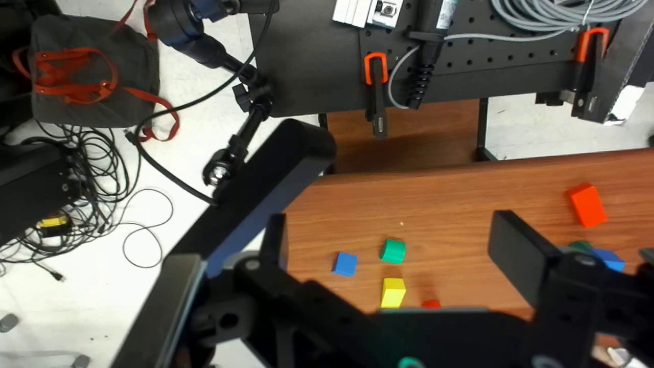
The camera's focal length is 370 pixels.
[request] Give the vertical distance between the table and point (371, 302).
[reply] Its height is 0.0 cm.
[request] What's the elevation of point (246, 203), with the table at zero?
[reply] It's 27.5 cm up.
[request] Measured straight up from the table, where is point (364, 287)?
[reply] Its height is 0.0 cm.
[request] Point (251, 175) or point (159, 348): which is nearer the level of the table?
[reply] It's point (251, 175).
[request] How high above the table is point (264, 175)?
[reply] Its height is 27.5 cm.
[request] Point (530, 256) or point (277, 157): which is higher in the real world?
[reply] Point (530, 256) is higher.
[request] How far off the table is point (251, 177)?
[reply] It's 27.0 cm up.
